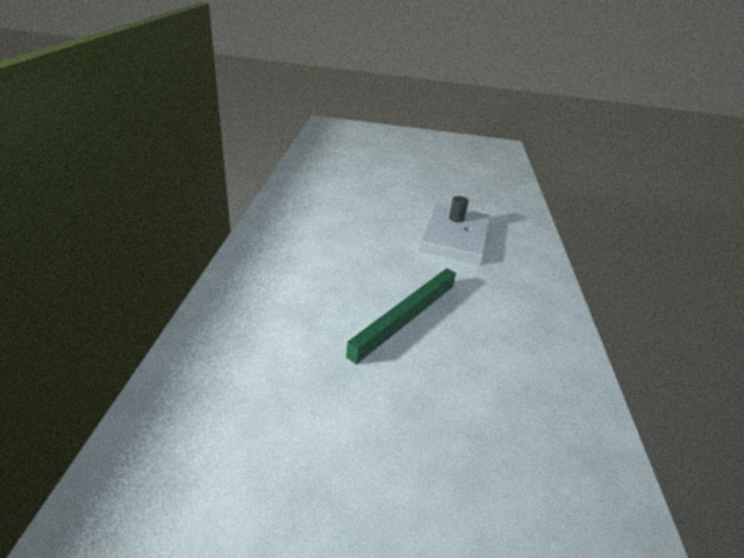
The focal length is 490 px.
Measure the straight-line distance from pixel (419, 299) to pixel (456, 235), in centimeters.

18.7

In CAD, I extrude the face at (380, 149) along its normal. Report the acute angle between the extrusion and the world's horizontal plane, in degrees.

90

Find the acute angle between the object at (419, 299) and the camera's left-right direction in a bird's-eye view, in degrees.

51

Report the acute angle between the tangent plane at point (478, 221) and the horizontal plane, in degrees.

0

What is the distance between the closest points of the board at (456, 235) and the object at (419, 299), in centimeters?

6.3

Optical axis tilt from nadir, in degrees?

54

